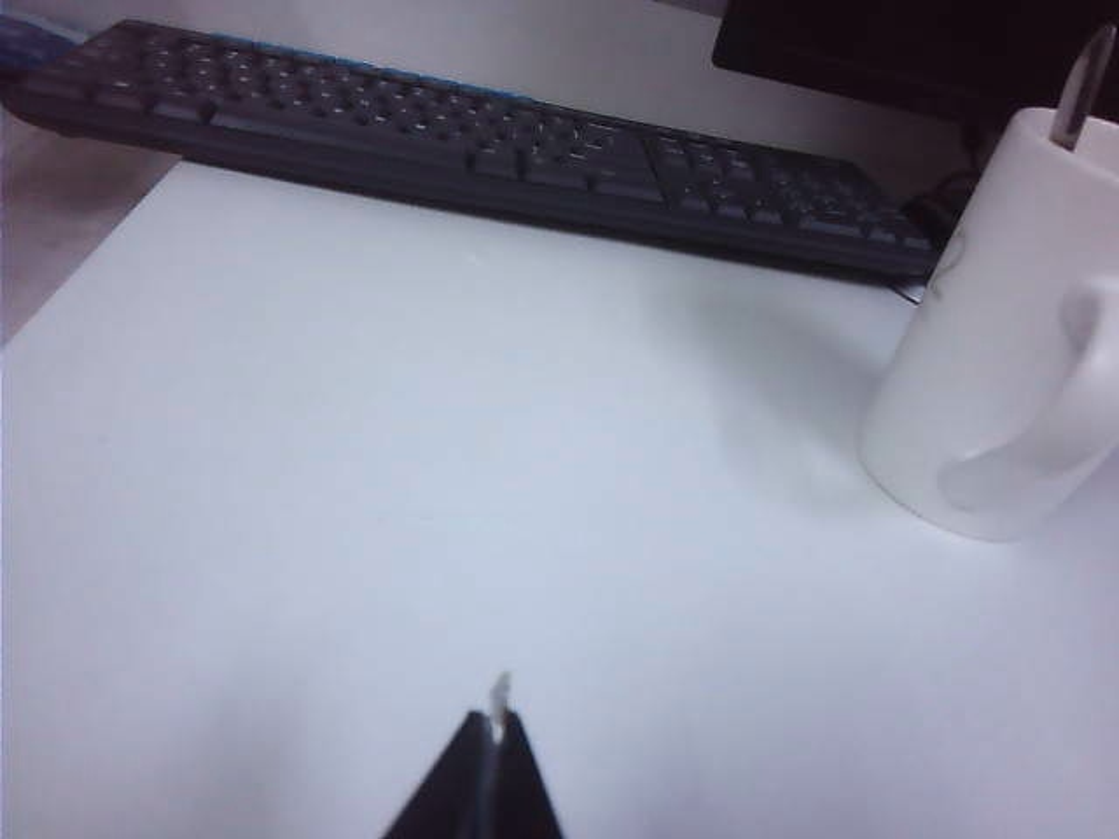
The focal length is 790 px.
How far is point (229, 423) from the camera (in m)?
0.23
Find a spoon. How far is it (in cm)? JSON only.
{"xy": [1084, 79], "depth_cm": 21.4}
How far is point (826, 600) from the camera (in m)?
0.23
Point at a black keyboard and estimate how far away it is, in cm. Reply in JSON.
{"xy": [474, 131], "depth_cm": 40.3}
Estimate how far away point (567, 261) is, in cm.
36.8
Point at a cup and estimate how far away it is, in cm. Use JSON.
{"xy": [1006, 350], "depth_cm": 23.2}
